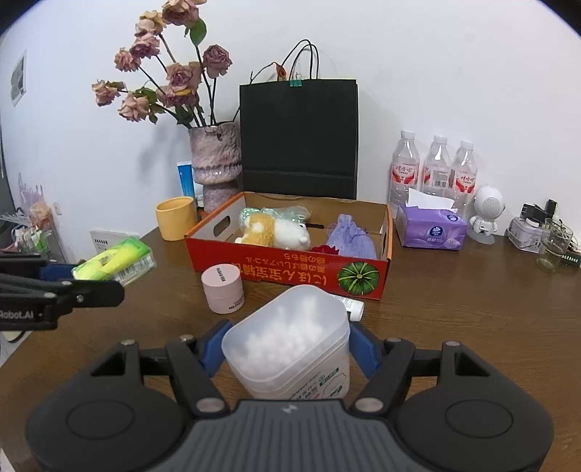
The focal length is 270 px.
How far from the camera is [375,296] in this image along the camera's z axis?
37.9 cm

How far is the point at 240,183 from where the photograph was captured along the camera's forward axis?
0.696 m

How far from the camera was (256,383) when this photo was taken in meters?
0.103

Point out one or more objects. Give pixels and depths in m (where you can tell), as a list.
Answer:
- pink jar (222,289): 0.351 m
- small white tube (352,308)
- box (291,271): 0.400 m
- crinkly bag (287,212)
- plush toy (272,231): 0.466 m
- white figurine (487,214): 0.507 m

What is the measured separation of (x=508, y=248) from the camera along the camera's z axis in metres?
0.508

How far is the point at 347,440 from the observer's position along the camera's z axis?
0.044 meters

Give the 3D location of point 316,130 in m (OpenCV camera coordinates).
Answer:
(0.051, -0.264, 0.496)

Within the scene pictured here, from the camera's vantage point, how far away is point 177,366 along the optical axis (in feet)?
0.240

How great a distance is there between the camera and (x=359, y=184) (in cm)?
65.1

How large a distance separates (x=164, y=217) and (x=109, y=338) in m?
0.313

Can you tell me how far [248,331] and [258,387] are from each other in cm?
2.8

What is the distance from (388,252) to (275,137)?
347 mm

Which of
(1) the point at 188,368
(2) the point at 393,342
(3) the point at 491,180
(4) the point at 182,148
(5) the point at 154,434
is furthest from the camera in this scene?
(4) the point at 182,148

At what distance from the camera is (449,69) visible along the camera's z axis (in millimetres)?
417

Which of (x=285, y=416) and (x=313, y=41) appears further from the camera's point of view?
(x=313, y=41)

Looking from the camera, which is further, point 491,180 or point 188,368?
point 491,180

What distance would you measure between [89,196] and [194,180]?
0.790m

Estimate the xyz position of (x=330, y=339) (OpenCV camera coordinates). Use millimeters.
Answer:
(18, 35, 117)
